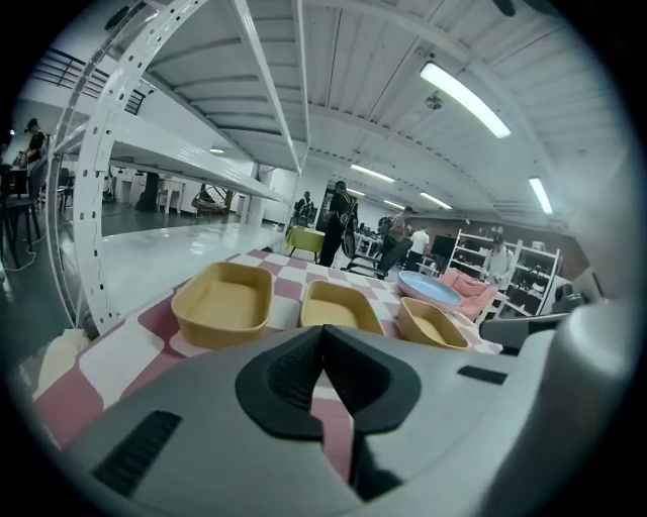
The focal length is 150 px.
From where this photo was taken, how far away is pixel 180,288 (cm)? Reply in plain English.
The distance between the lens and pixel 180,288 is 20 centimeters.
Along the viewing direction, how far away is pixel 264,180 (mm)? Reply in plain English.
Pixel 264,180 lies at roughly 1841 millimeters from the camera.
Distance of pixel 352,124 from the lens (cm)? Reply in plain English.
In this image, the depth of pixel 352,124 is roughly 218 centimeters.
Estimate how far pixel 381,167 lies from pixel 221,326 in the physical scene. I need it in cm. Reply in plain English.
Measured point to point, pixel 221,326 and pixel 381,167 are 490 centimeters apart.
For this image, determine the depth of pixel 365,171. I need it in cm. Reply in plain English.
The estimated depth of pixel 365,171 from the camera is 368 centimeters.
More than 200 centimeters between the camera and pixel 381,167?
Yep
